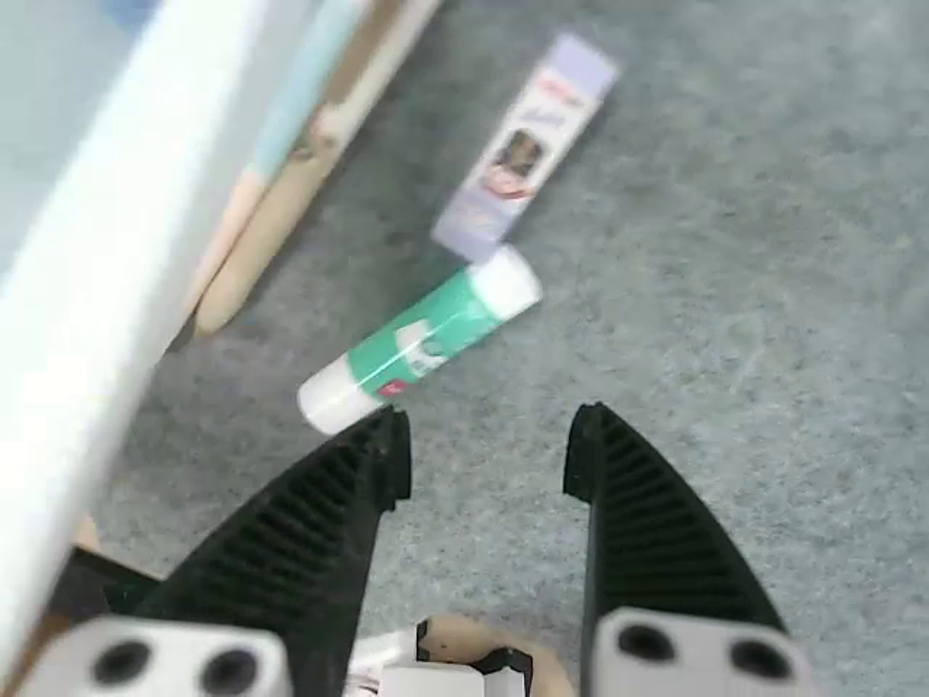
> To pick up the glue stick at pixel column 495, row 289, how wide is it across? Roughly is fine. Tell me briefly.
Best guess: 19mm.
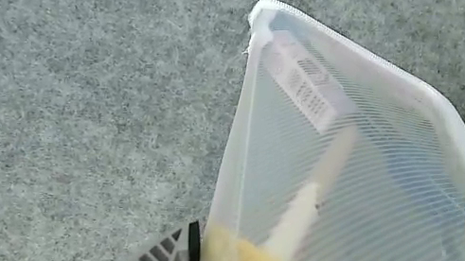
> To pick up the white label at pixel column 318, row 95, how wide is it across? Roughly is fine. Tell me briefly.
Best guess: 19mm.
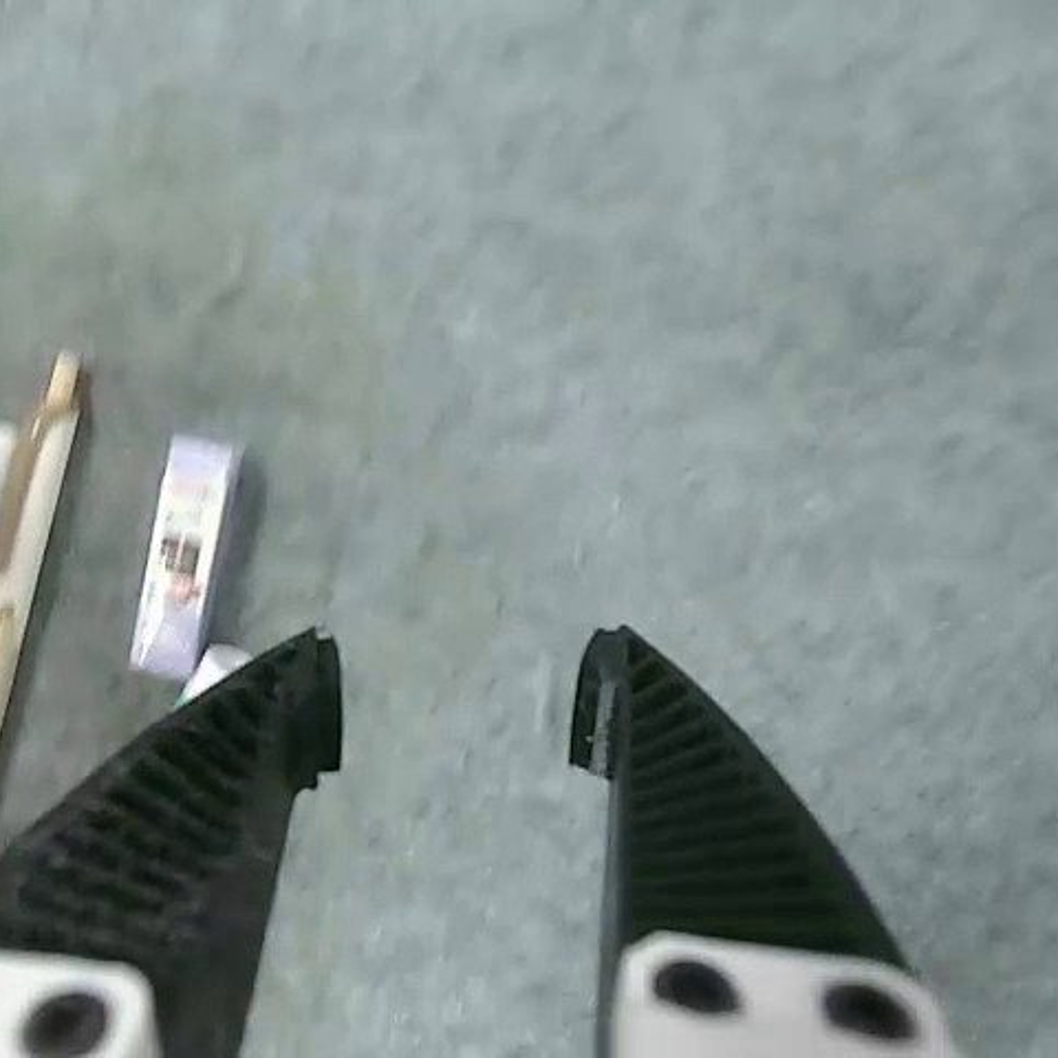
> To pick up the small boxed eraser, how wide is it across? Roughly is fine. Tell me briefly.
Best guess: 18mm.
